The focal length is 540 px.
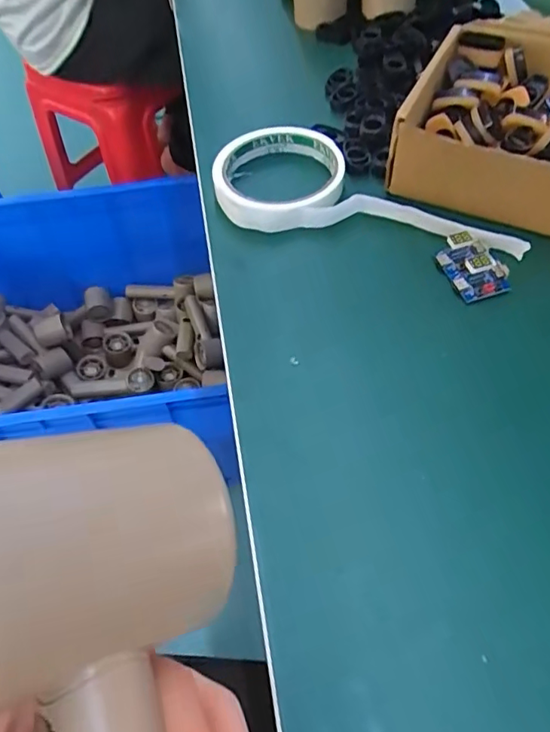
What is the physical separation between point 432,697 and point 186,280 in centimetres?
97.4

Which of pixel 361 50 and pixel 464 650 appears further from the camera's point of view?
pixel 361 50

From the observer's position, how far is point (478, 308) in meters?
0.32

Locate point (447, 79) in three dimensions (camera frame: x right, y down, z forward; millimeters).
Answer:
(129, -215, 398)

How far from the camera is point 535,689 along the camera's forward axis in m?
0.21

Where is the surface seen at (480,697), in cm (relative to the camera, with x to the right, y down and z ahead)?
(7.9, 12.8, 21.0)

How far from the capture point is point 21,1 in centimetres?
82.4

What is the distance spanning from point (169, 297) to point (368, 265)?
2.692 feet

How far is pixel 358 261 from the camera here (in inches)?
13.63

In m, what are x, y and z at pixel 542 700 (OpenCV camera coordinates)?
(0.102, 0.128, 0.210)

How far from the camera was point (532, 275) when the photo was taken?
325mm

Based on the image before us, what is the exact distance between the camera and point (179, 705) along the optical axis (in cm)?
13.8

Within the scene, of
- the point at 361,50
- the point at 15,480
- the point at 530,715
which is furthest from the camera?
the point at 361,50

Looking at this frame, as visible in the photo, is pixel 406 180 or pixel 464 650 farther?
pixel 406 180

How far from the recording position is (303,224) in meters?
0.36

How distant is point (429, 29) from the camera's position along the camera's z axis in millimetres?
459

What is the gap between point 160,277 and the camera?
43.41 inches

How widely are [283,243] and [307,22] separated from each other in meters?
0.30

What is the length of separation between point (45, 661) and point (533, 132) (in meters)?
0.40

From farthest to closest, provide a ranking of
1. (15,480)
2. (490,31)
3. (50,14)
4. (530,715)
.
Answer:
(50,14) → (490,31) → (530,715) → (15,480)

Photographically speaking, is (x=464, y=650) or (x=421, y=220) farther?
(x=421, y=220)

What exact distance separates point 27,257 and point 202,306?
36.1cm

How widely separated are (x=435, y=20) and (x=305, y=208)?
27.5 cm
